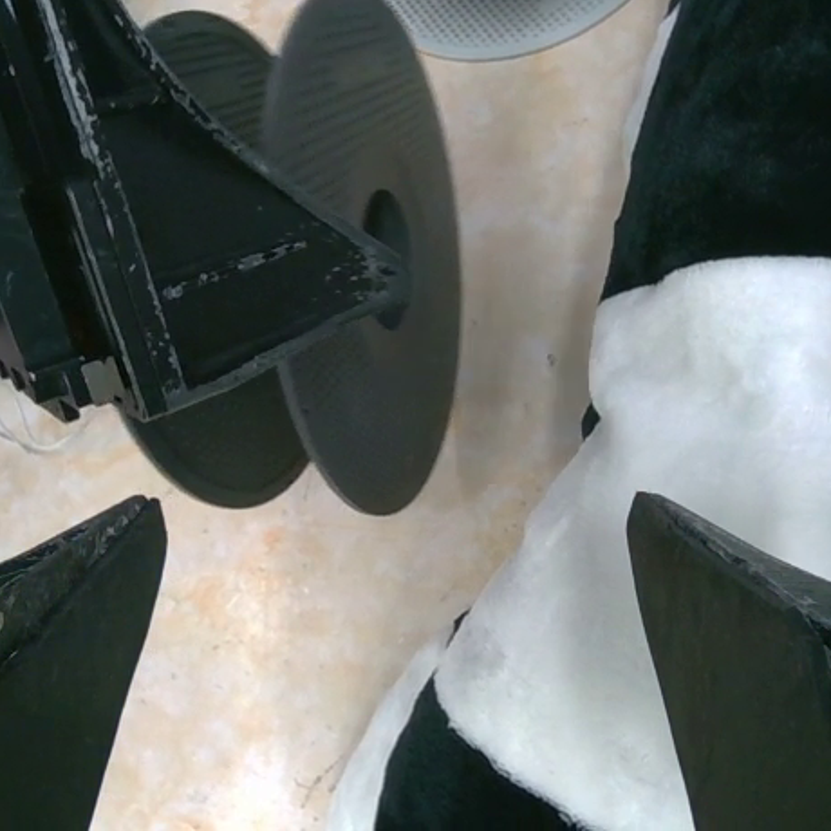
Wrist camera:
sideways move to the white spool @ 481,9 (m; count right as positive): 0.042
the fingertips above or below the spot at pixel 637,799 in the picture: above
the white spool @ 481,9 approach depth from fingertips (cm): 37.0
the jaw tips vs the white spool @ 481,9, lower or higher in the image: lower
